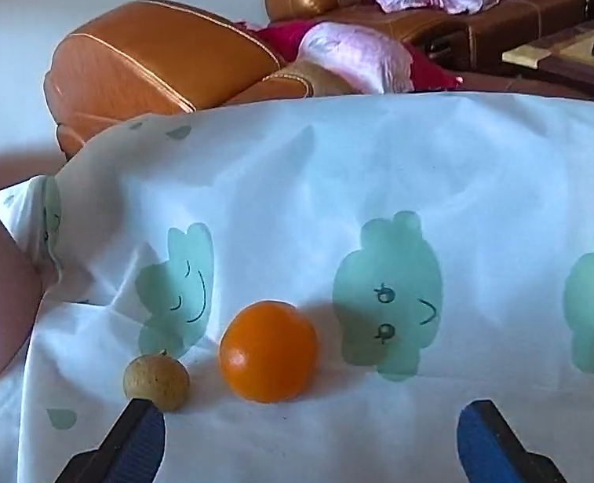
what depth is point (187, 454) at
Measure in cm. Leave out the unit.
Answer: 16.4
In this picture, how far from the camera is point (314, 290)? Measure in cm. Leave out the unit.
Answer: 19.9
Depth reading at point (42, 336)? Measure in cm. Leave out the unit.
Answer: 21.1
